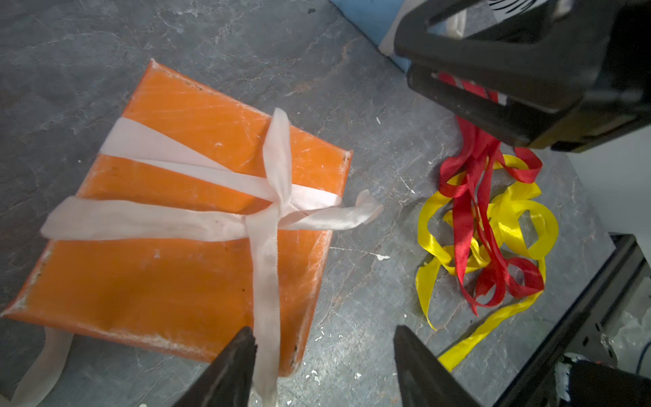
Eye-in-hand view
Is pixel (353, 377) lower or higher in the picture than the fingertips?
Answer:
Lower.
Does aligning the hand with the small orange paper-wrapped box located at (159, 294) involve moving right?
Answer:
No.
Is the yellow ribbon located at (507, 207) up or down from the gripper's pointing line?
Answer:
Down.
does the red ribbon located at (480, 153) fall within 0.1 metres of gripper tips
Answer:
No.
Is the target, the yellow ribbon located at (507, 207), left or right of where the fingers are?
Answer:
Right.
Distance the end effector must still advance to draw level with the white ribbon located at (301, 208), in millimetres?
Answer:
56 millimetres.
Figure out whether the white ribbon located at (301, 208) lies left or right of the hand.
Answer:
Left.
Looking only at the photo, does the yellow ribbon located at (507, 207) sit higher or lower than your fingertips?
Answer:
Higher.
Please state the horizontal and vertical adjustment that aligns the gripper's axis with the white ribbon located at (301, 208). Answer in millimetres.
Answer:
12 millimetres to the left and 26 millimetres up.
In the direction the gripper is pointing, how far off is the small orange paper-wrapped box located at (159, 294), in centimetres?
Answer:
1.7 centimetres.
